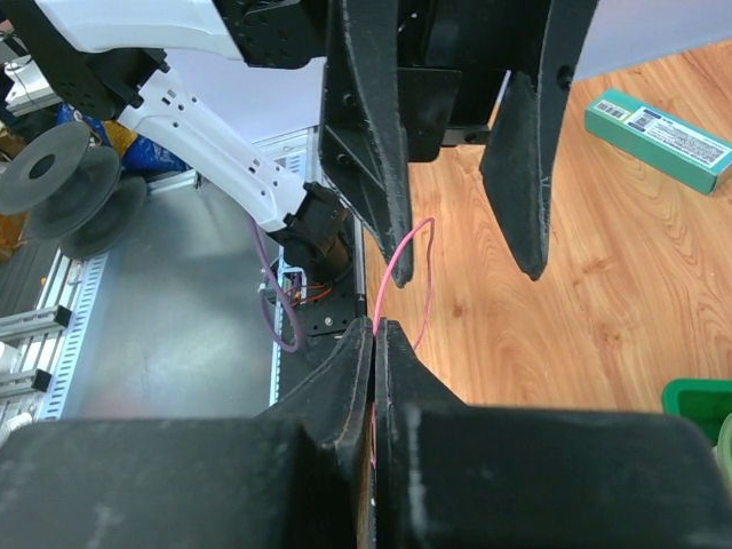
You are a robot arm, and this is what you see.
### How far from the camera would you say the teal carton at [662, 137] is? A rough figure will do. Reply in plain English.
Measured from the camera, the teal carton at [662, 137] is 59 centimetres away.

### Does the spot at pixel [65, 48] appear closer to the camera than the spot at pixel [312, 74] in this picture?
yes

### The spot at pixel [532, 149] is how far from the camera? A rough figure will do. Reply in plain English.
The distance from the camera to the spot at pixel [532, 149] is 20 centimetres.

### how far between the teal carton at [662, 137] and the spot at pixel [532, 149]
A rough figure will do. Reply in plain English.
From the teal carton at [662, 137] to the spot at pixel [532, 149] it is 50 centimetres.

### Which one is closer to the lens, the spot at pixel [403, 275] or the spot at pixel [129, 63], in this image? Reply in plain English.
Measured from the camera, the closer of the spot at pixel [403, 275] and the spot at pixel [129, 63] is the spot at pixel [403, 275].

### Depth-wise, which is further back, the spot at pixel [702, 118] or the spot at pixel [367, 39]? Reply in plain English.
Between the spot at pixel [702, 118] and the spot at pixel [367, 39], the object deeper in the scene is the spot at pixel [702, 118].

